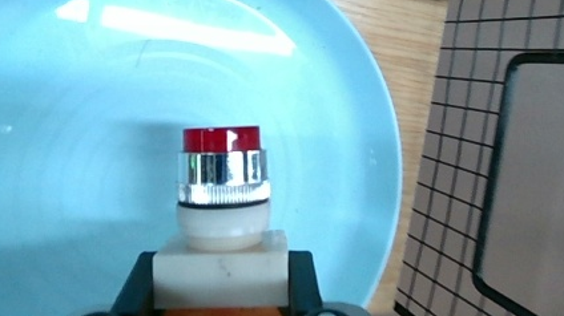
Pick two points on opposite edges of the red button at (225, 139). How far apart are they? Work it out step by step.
True size ≈ 2.1 cm
Edges: (183, 141), (258, 138)
Apparent size = √((258 - 183)² + (141 - 138)²) = 75 px
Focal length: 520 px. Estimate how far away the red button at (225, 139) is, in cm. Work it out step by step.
Depth = focal length × true size / apparent size = 520 × 2.1 / 75 = 14.6 cm
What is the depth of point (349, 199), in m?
0.243
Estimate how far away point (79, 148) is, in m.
0.207
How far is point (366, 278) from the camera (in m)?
0.233
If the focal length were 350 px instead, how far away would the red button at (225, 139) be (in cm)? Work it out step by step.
Depth = focal length × true size / apparent size = 350 × 2.1 / 75 = 9.8 cm
